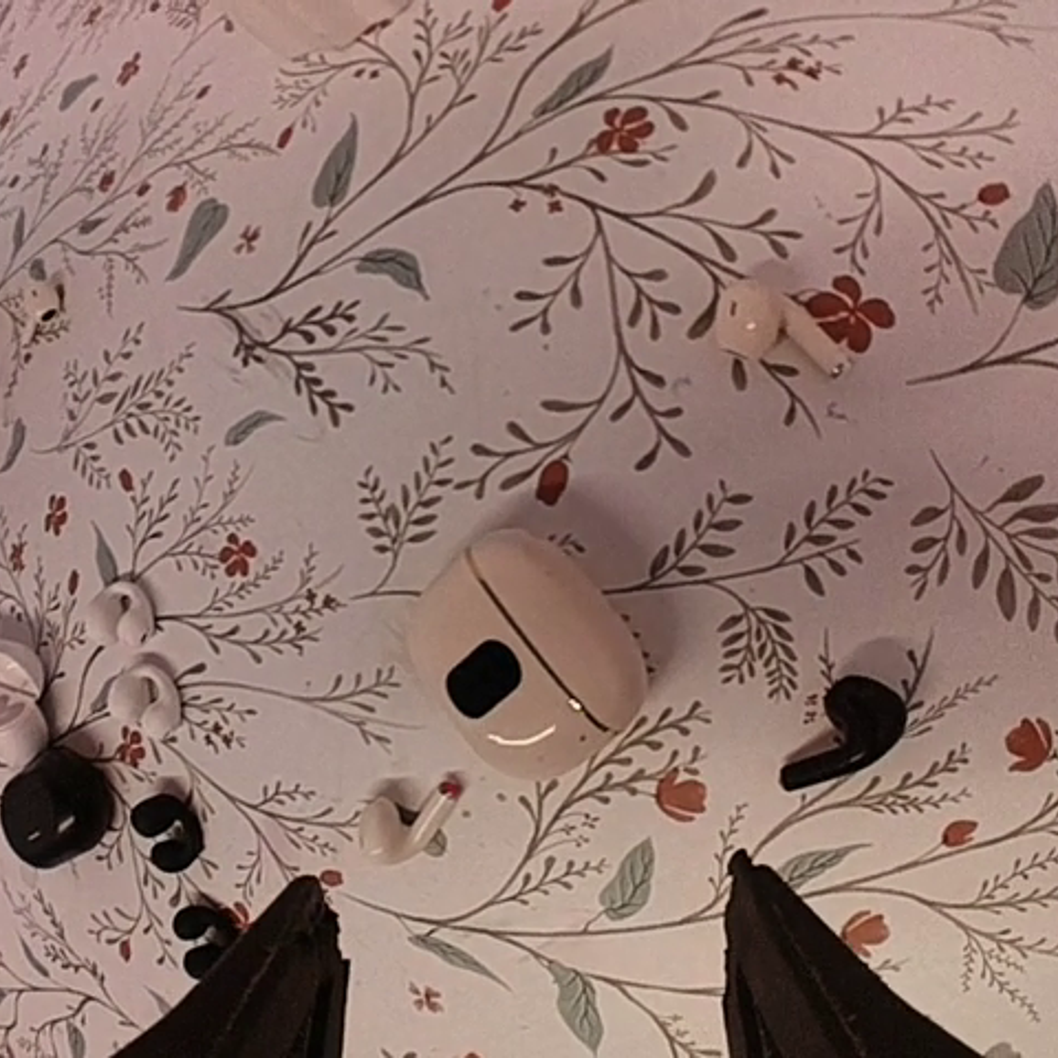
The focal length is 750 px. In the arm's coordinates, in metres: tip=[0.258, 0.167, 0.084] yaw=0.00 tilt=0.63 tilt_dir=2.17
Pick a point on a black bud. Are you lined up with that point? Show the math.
Black bud: at (847, 732)
Going straight down, the gripper lands at: (658, 771)
Offset right in the image ≈ 0.042 m
Offset up in the image ≈ 0.012 m
Image right, in the arm's axes = (cos(yaw), sin(yaw)) = (cos(0.00), sin(0.00)) = (1.000, 0.000)
Image up, in the arm's axes = (-sin(yaw), cos(yaw)) = (0.000, 1.000)
Move = offset right × image right + offset up × image up = 0.042 × (1.000, 0.000) + 0.012 × (0.000, 1.000) = (0.042, 0.012) m
Target = tip + move = (0.258, 0.167) + (0.042, 0.012) = (0.300, 0.179) m
Length of the move = √(0.042² + 0.012²) = 0.044 m
Lined up (within 0.02 m)? 0.044 ≥ 0.02, so no
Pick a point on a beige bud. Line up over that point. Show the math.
Beige bud: at (386, 834)
Going straight down, the gripper lands at: (658, 771)
Offset right in the image ≈ -0.067 m
Offset up in the image ≈ -0.020 m
Image right, in the arm's axes = (cos(yaw), sin(yaw)) = (cos(0.00), sin(0.00)) = (1.000, 0.000)
Image up, in the arm's axes = (-sin(yaw), cos(yaw)) = (0.000, 1.000)
Move = offset right × image right + offset up × image up = -0.067 × (1.000, 0.000) + (-0.020) × (0.000, 1.000) = (-0.067, -0.020) m
Target = tip + move = (0.258, 0.167) + (-0.067, -0.020) = (0.191, 0.147) m
Length of the move = √((-0.067)² + (-0.020)²) = 0.070 m
Already lined up (within 0.02 m)? 0.070 ≥ 0.02, so no
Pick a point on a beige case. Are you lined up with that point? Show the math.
Beige case: at (523, 655)
Going straight down, the gripper lands at: (658, 771)
Offset right in the image ≈ -0.023 m
Offset up in the image ≈ 0.030 m
Image right, in the arm's axes = (cos(yaw), sin(yaw)) = (cos(0.00), sin(0.00)) = (1.000, 0.000)
Image up, in the arm's axes = (-sin(yaw), cos(yaw)) = (0.000, 1.000)
Move = offset right × image right + offset up × image up = -0.023 × (1.000, 0.000) + 0.030 × (0.000, 1.000) = (-0.023, 0.030) m
Target = tip + move = (0.258, 0.167) + (-0.023, 0.030) = (0.235, 0.197) m
Length of the move = √((-0.023)² + 0.030²) = 0.038 m
Lined up (within 0.02 m)? 0.038 ≥ 0.02, so no
